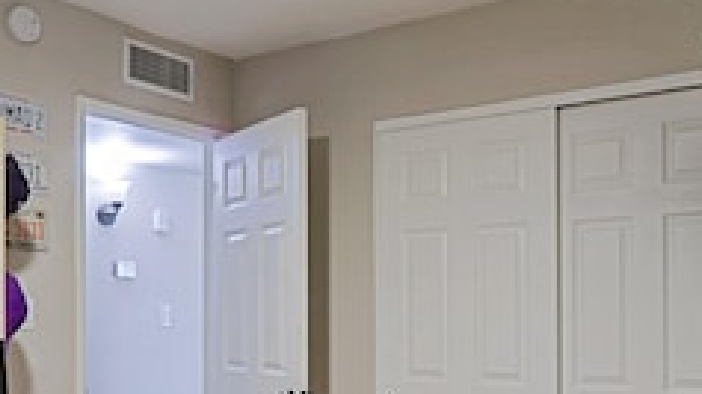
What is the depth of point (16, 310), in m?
3.100
